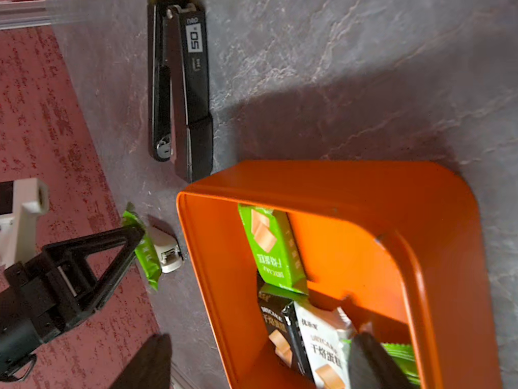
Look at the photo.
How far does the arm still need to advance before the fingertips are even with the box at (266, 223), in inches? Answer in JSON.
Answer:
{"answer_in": 5.6}
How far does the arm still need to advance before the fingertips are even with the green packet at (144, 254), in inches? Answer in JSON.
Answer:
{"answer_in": 8.6}
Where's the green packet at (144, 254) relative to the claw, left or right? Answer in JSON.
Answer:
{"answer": "left"}
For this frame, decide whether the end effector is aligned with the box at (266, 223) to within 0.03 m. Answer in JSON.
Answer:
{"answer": false}
